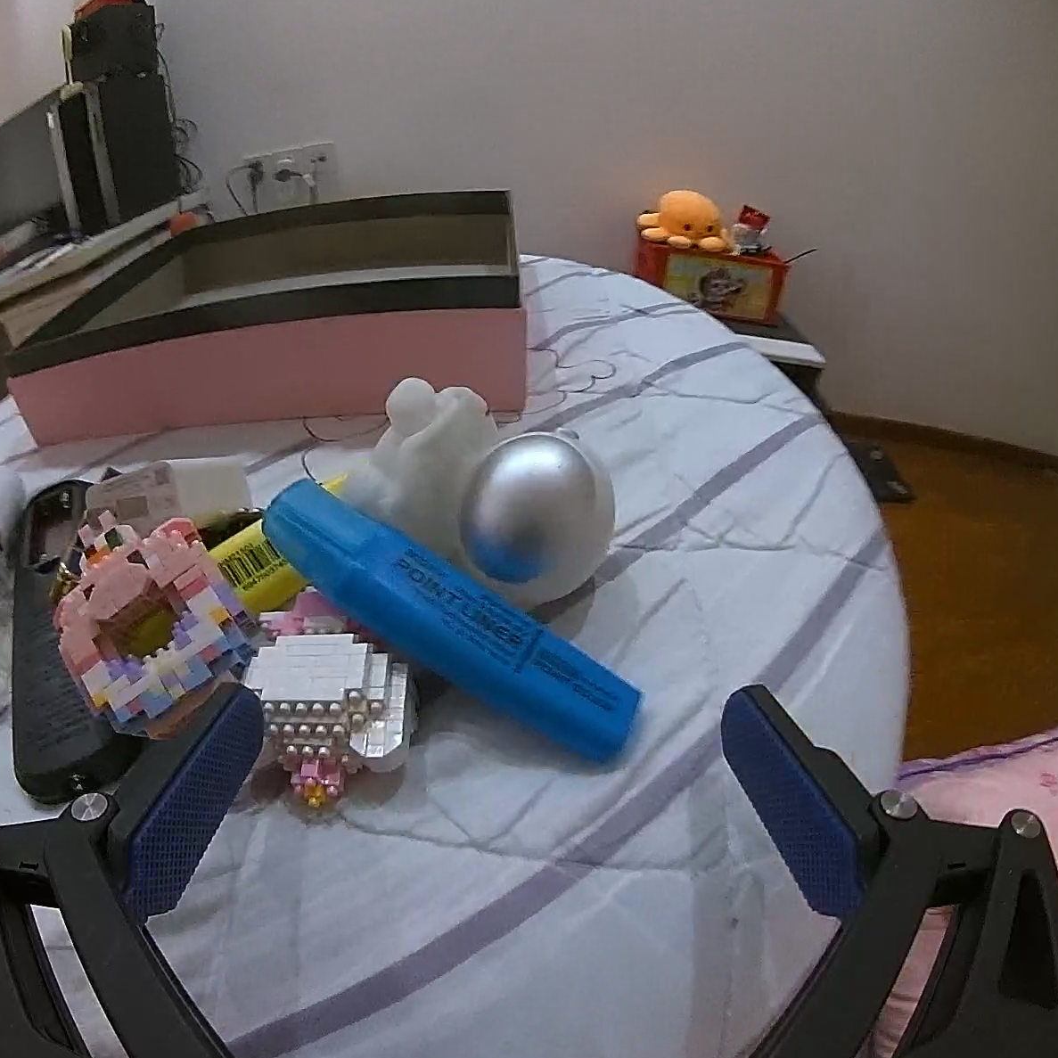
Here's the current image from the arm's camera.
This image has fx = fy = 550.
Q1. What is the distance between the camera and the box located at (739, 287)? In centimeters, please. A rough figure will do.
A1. 104 cm

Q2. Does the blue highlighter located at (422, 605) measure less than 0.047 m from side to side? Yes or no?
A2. Yes

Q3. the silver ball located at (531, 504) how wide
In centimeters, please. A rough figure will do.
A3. 4 cm

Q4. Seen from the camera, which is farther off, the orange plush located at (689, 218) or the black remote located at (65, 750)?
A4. The orange plush

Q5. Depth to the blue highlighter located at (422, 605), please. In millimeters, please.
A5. 120 mm

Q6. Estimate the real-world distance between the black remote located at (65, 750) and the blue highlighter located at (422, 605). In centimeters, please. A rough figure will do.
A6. 11 cm

